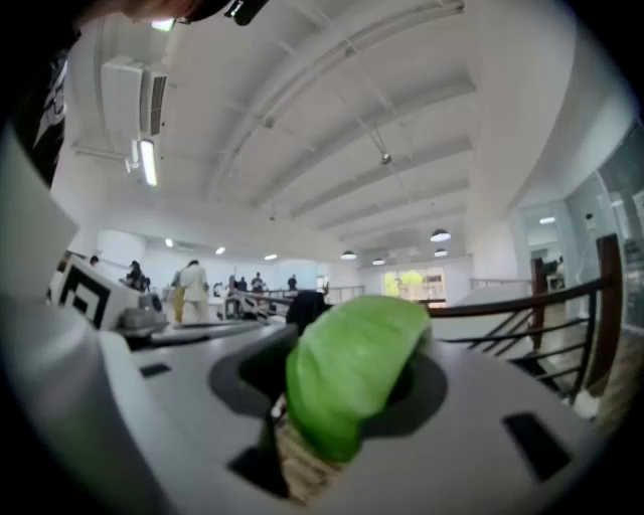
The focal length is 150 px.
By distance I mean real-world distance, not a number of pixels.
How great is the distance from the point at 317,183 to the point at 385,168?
1704 millimetres

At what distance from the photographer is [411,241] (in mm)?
5935

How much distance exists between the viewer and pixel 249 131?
178.7 centimetres

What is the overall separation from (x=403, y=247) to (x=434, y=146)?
4644mm

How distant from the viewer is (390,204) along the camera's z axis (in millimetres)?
4311

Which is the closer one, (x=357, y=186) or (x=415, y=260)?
(x=357, y=186)

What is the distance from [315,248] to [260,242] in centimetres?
208.7

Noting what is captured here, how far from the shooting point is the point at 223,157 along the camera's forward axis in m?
2.18

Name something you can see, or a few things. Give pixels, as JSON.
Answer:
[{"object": "vegetable", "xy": [351, 377]}]

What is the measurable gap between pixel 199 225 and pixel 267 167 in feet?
8.93

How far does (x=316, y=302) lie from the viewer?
1.20 m

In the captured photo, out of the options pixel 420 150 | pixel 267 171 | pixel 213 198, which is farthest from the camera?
pixel 213 198

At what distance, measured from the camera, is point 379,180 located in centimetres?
336.6

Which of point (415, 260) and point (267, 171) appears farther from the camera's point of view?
point (415, 260)

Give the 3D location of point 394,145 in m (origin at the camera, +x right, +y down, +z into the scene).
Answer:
(1.352, -2.097, 2.372)

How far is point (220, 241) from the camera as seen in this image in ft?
13.34

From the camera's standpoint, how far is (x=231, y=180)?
3.04m

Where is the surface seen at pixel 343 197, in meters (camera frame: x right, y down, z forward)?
(0.553, -1.632, 4.146)
